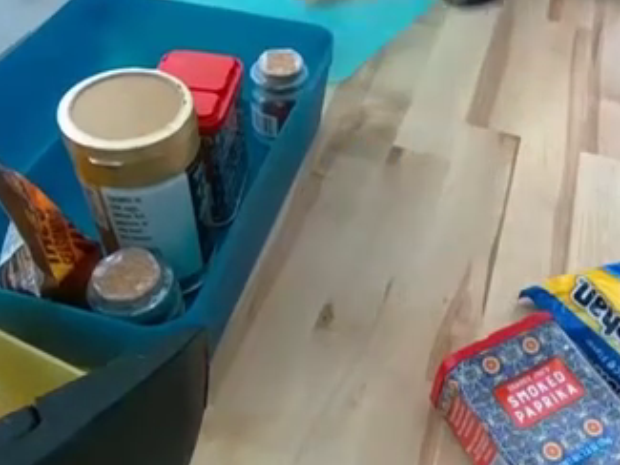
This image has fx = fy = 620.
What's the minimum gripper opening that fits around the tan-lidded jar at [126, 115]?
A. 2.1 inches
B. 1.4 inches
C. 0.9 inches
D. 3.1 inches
A
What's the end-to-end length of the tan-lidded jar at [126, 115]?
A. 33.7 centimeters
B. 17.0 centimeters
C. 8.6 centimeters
C
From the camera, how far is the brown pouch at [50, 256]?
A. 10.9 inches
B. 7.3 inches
A
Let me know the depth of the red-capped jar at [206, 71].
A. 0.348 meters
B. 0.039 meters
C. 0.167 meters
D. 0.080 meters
A
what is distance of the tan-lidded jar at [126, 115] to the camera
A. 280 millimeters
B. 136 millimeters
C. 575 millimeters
A
